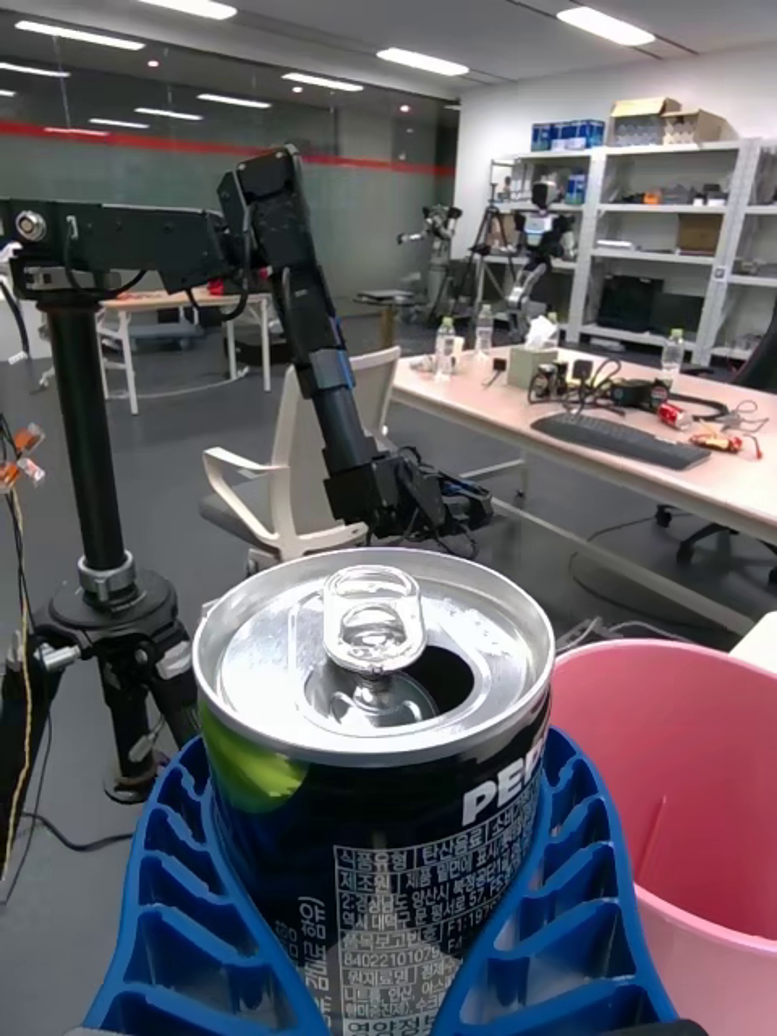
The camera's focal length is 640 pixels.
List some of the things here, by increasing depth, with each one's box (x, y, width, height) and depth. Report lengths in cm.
pink plastic bin: [552, 641, 225, 395], 34.7 cm
black keyboard: [531, 413, 178, 58], 160.5 cm
white office chair: [199, 346, 202, 227], 173.9 cm
clear plastic bottle: [660, 329, 25, 53], 212.5 cm
tissue box: [507, 346, 51, 44], 213.7 cm
clear plastic bottle: [435, 316, 20, 64], 228.7 cm
clear plastic bottle: [474, 303, 20, 56], 261.4 cm
white metal shelf: [605, 139, 136, 18], 584.6 cm
cardboard box: [662, 108, 68, 38], 597.9 cm
white metal shelf: [599, 204, 128, 11], 613.1 cm
cardboard box: [677, 214, 45, 42], 619.9 cm
cardboard box: [609, 97, 72, 50], 622.5 cm
white metal shelf: [484, 254, 92, 18], 628.0 cm
white metal shelf: [492, 149, 109, 16], 667.0 cm
white metal shelf: [581, 324, 113, 24], 668.9 cm
blue box: [531, 123, 21, 29], 670.9 cm
white metal shelf: [592, 248, 122, 19], 673.0 cm

